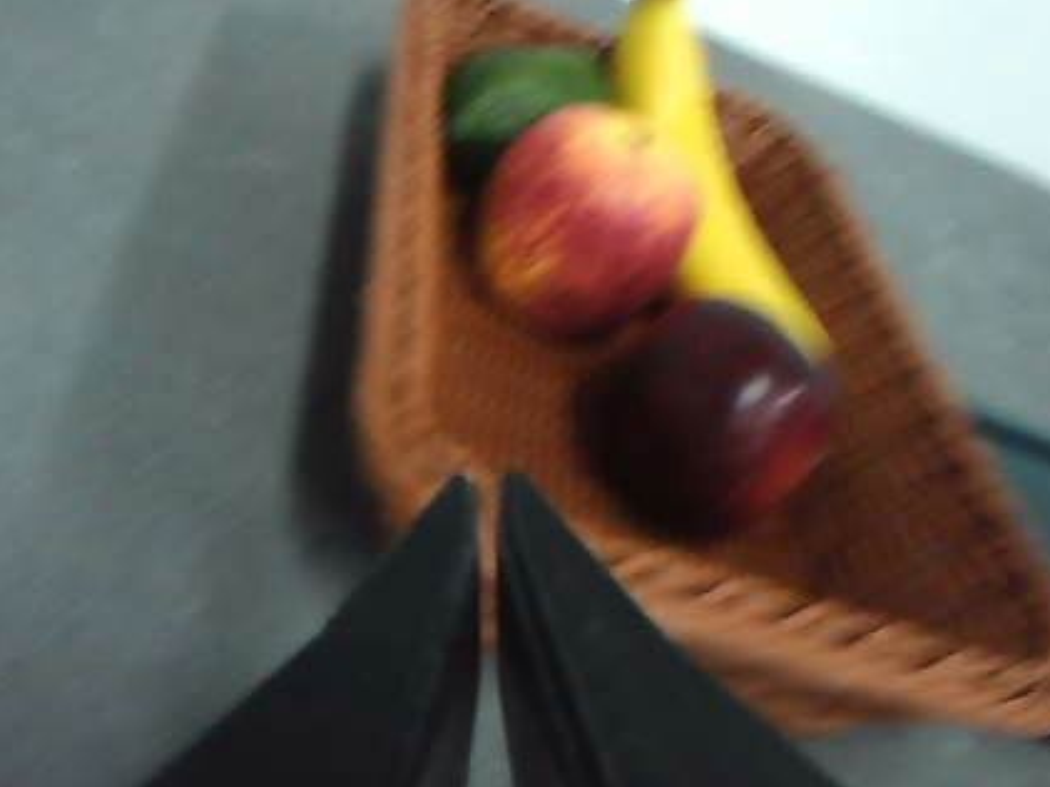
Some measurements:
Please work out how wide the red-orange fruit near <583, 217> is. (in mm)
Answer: About 70mm.
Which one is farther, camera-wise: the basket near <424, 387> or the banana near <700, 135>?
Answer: The banana is further away.
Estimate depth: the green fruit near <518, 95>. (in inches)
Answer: 15.7in from the camera.
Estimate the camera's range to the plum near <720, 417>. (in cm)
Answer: Roughly 29.8cm from the viewpoint.
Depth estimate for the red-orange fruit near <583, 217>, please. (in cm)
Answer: It's 34.0cm away.
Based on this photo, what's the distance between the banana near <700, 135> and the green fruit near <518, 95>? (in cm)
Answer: That's roughly 7.4cm.
